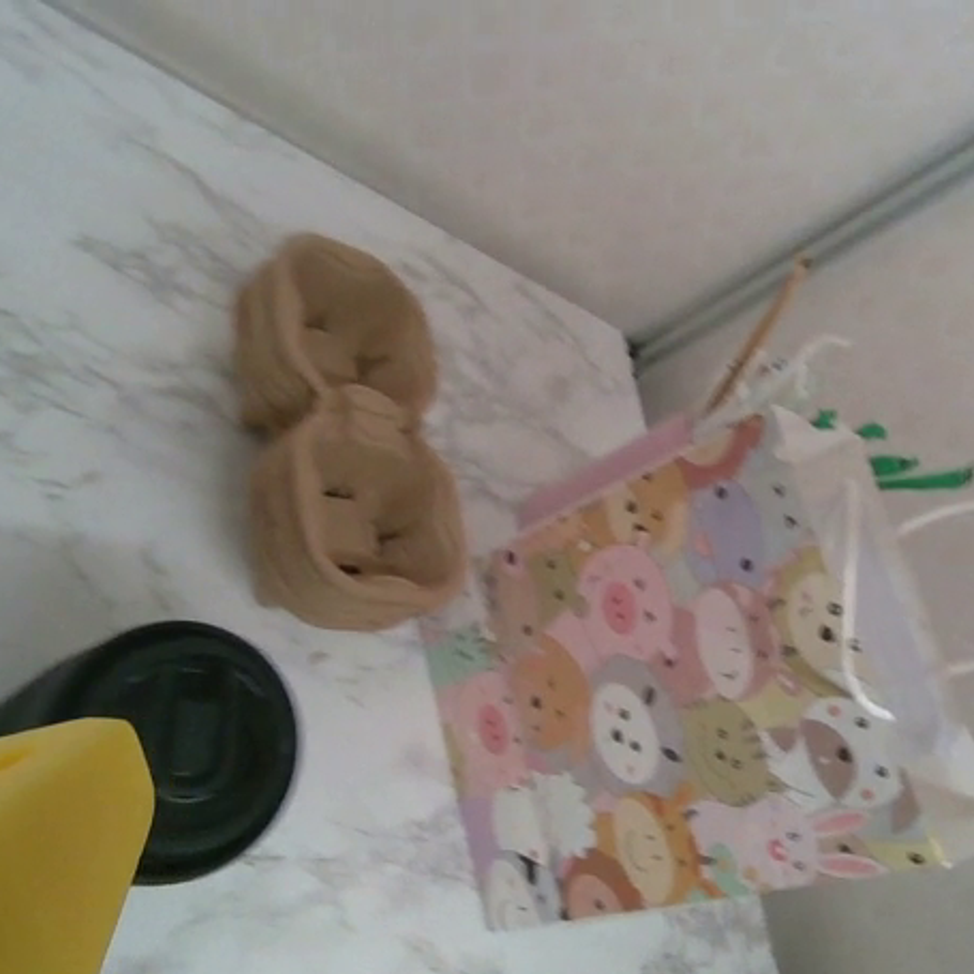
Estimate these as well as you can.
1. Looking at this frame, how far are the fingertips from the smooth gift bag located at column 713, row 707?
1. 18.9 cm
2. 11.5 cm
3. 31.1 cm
3
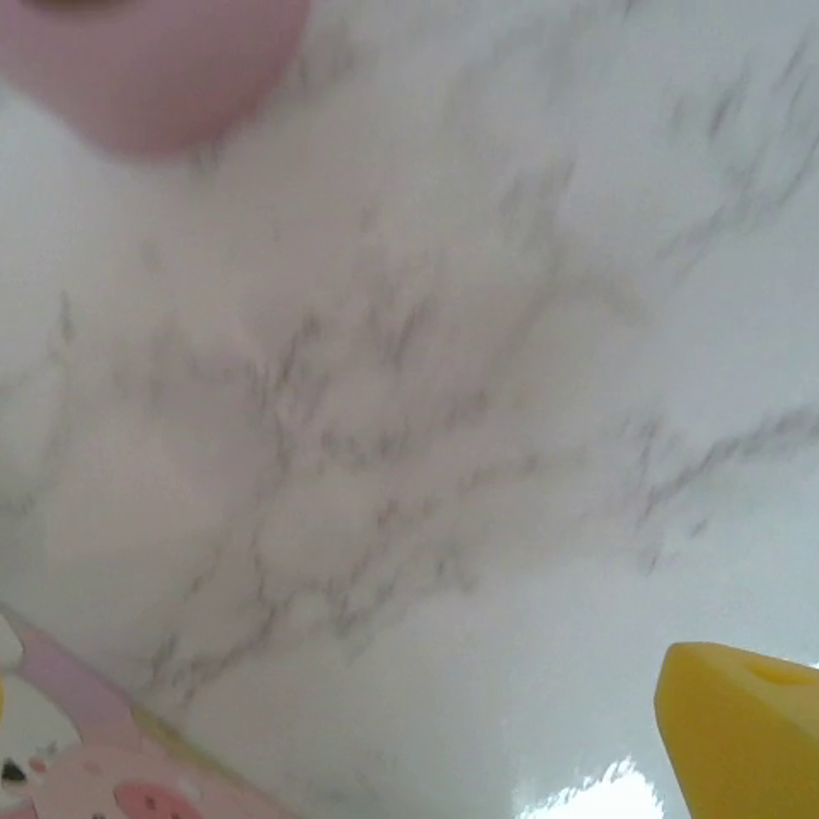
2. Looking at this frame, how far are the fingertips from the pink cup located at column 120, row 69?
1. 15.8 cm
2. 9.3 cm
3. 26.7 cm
1
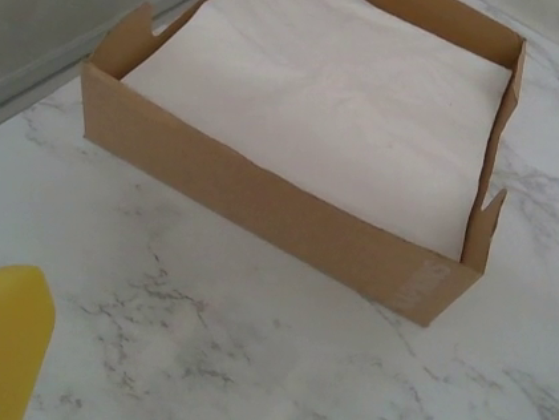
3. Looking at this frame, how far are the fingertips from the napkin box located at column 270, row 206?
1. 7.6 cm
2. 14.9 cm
2
